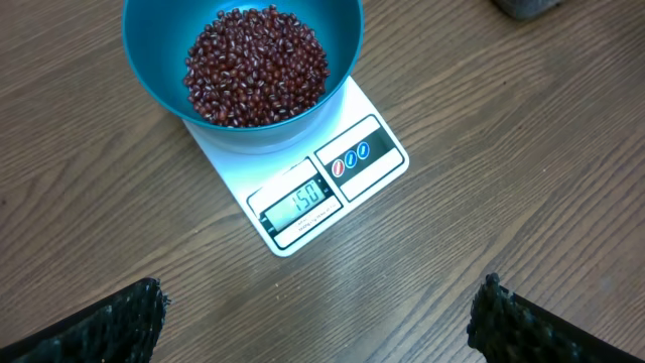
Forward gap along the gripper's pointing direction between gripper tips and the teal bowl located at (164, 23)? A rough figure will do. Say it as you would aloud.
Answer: two hundred eighteen millimetres
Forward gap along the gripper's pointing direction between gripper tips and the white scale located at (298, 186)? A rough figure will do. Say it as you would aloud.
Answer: one hundred ninety-one millimetres
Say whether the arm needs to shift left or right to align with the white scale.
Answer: left
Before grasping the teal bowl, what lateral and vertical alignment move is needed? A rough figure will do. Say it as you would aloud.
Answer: one hundred twenty-seven millimetres left and seventy-two millimetres up
